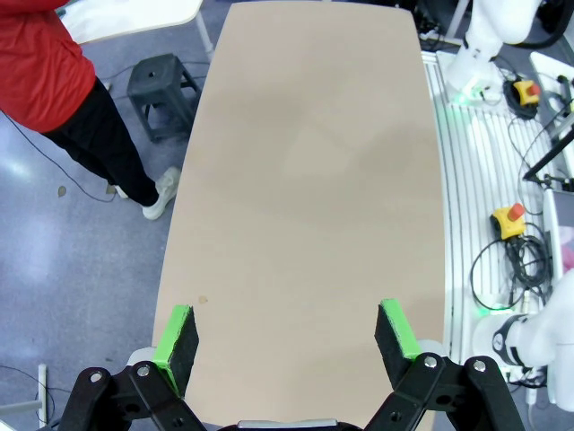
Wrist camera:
> Tell me how far into the scene the spot at (x=291, y=314) sits, measured from the camera. Measure in cm.
~62.3 cm
> Report the point-to-point distance between the spot at (x=291, y=314) and the spot at (x=99, y=63). Measure in cm.
~257.9 cm
> Work out how far the spot at (x=538, y=300) is from the spot at (x=441, y=38). Measure in cm.
~205.1 cm
> What distance separates the spot at (x=538, y=300) from the camera? Measure in cm.
~68.7 cm
> how much deeper in the frame is the spot at (x=99, y=63) than the spot at (x=507, y=53)
Measure in cm.
~35.1 cm
